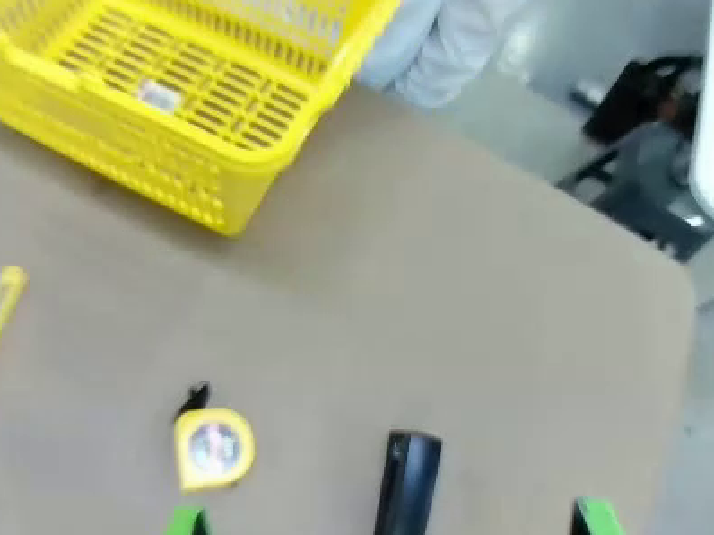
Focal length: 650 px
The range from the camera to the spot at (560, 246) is 58 cm.
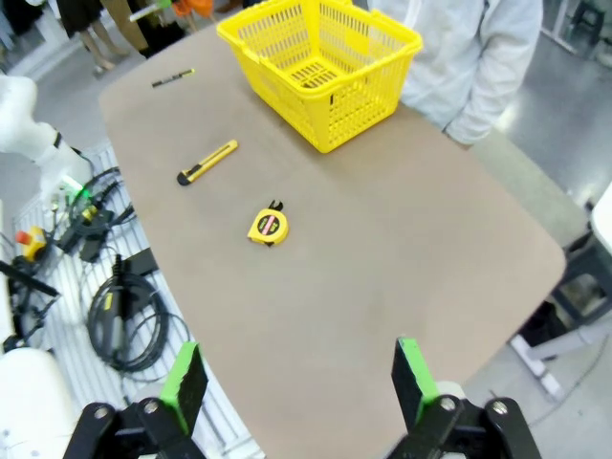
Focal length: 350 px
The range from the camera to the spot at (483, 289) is 47 cm.
